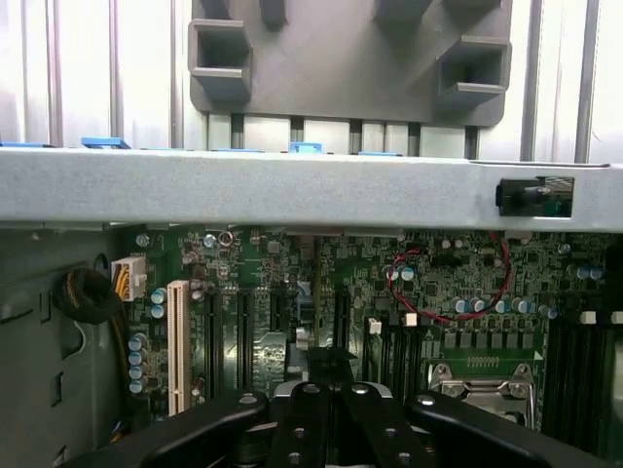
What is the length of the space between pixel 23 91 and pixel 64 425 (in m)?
0.20

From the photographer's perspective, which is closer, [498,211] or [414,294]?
[498,211]

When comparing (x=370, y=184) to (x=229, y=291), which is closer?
(x=370, y=184)

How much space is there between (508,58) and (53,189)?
230 millimetres

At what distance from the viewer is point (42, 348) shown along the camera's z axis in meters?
0.17

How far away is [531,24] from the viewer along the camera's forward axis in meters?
0.26

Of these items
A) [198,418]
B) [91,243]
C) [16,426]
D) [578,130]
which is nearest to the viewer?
[198,418]

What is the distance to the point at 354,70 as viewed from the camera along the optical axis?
0.25m

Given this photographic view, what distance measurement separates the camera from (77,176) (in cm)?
8.8

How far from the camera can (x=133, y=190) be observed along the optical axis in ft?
0.29

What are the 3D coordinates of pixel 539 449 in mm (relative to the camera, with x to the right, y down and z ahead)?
(47, 44, 78)

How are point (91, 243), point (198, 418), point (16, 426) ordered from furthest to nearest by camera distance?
point (91, 243) → point (16, 426) → point (198, 418)

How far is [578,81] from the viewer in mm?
263

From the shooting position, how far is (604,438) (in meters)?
0.26

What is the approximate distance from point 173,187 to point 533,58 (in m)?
0.28

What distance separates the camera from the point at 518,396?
252mm

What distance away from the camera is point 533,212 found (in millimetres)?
95

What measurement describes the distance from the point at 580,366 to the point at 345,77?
24.8 centimetres

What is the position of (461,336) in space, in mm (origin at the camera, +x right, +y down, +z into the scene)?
(98, 64, 248)

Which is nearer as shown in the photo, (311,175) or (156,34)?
(311,175)

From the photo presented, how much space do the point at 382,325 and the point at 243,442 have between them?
158 millimetres

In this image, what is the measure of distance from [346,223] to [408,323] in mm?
158

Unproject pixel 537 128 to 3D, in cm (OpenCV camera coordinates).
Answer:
(15.8, -7.7, 26.4)
